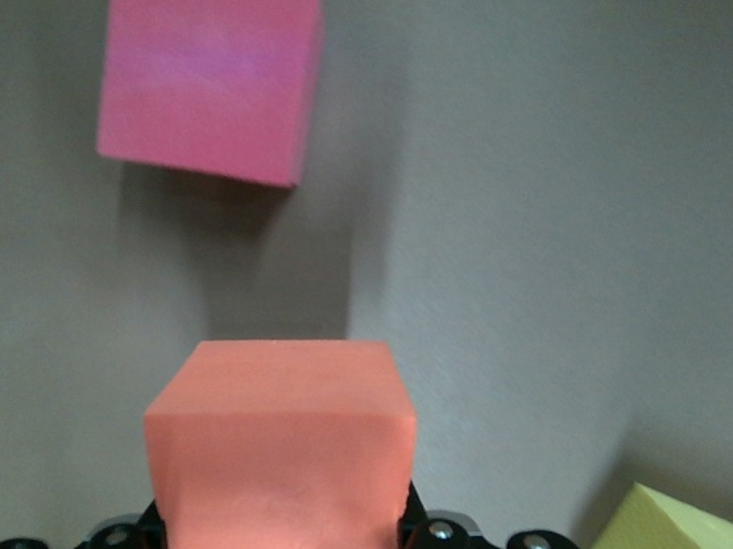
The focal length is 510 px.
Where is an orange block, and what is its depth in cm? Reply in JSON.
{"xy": [280, 440], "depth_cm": 10.8}
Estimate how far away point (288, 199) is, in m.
0.21
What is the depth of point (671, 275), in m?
0.22
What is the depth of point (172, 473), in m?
0.11
